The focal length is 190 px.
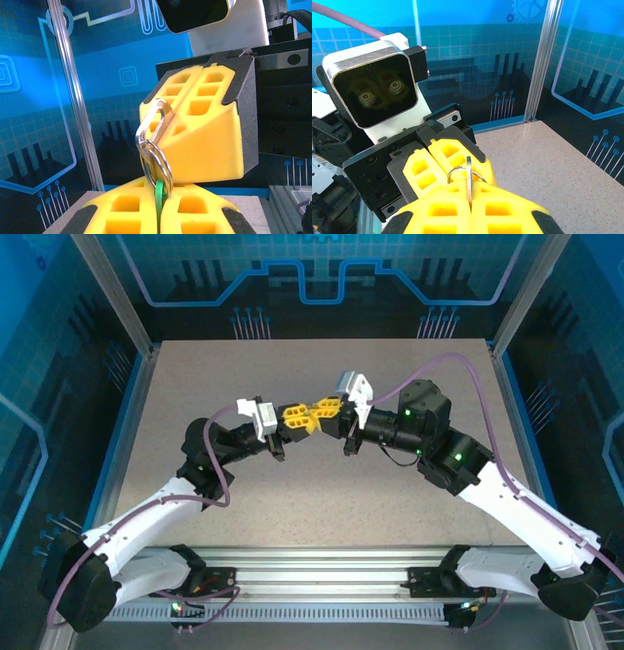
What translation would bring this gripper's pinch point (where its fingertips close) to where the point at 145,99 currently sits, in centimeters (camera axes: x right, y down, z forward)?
(-0.7, -4.4, 1.1)

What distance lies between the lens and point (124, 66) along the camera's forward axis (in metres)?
0.744

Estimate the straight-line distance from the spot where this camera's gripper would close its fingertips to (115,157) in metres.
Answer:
0.804

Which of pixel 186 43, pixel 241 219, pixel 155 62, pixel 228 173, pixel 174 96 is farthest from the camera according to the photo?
pixel 155 62

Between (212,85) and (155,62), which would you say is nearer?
(212,85)

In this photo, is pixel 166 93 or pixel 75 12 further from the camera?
pixel 75 12

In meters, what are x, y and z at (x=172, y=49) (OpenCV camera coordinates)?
(0.058, -0.238, 0.675)

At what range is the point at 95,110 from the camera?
831 mm

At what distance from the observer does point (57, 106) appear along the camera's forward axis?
29.45 inches

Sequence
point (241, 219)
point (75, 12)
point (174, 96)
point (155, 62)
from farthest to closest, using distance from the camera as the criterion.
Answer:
point (75, 12) > point (155, 62) > point (174, 96) > point (241, 219)

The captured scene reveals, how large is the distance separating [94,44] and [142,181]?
0.786 meters

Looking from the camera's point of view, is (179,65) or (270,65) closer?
(270,65)

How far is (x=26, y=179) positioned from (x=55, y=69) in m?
0.419

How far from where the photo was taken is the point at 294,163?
635 mm

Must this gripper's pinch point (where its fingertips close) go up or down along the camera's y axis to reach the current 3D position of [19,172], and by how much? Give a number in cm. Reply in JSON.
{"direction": "down", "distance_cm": 14.1}

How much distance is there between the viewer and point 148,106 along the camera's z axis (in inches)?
3.81

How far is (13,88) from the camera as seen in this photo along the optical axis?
59.2 cm

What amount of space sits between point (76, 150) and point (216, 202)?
84.6 centimetres

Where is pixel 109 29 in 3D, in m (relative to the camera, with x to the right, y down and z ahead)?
(-0.179, -0.334, 0.726)

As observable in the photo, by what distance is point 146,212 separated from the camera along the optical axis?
6.0 cm

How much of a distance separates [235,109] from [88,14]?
827 mm

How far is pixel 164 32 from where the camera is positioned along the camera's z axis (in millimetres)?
669

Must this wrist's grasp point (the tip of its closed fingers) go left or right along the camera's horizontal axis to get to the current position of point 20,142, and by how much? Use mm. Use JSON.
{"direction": "left", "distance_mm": 435}

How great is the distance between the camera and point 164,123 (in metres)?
0.077

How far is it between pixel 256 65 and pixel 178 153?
3.23 inches

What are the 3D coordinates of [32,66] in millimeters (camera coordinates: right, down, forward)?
(-435, -178, 661)
